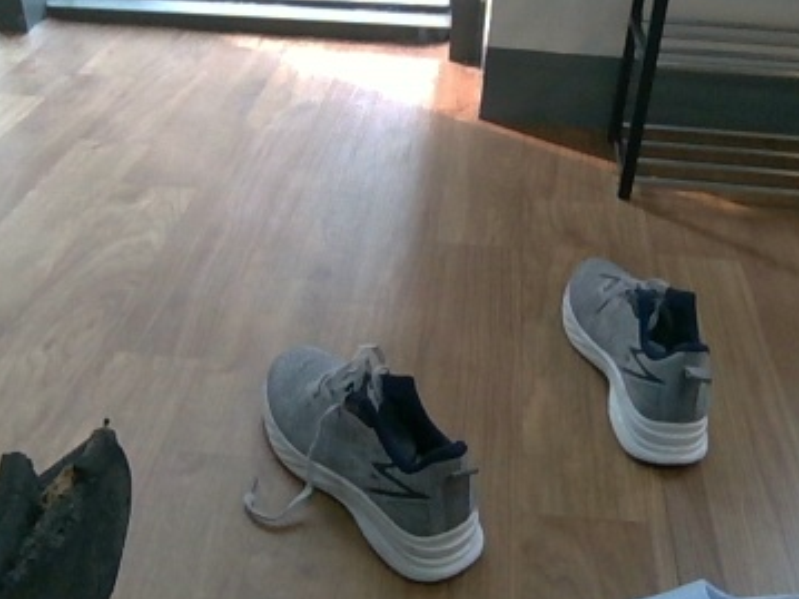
### Is the claim 'the sneaker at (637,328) is not on the right side of the photo' correct?
No

### Would tapping the white sole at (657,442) from the left move it closer to the middle of the image?
No

### Which direction, left or right, would you tug the sneaker to get it nearer the middle of the image?
Left

### If you stood where the camera is, facing the same way, which way, right or left, would you turn your head to look straight at the white sole?
Right

### If the photo is trimmed a little at a time from the top, which of the white sole or the sneaker gets cut off first?
The sneaker

